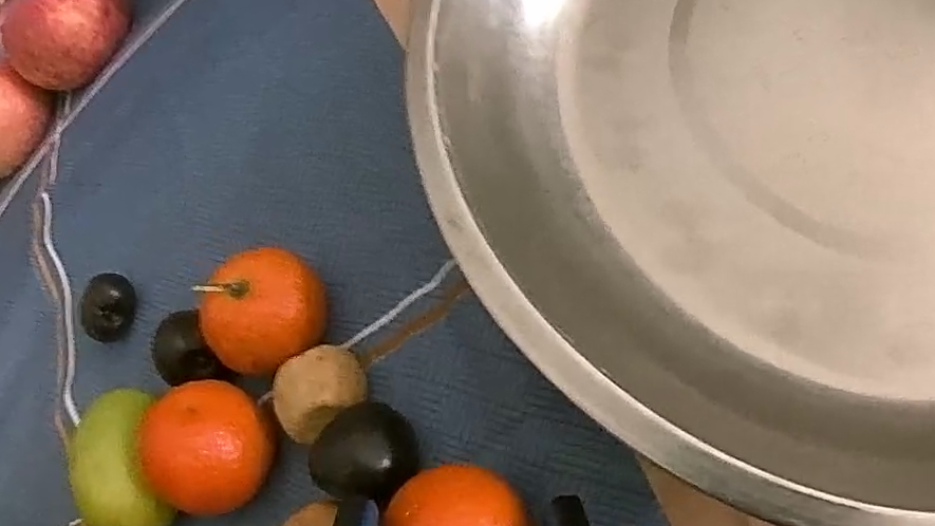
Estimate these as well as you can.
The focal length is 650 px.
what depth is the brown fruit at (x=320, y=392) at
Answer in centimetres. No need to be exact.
15 cm.
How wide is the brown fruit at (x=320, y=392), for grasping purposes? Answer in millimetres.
26 mm.
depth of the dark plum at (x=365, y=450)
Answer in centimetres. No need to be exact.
14 cm.
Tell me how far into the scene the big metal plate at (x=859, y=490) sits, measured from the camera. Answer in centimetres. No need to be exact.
9 cm.
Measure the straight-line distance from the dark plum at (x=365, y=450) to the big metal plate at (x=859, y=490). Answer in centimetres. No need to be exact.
10 cm.
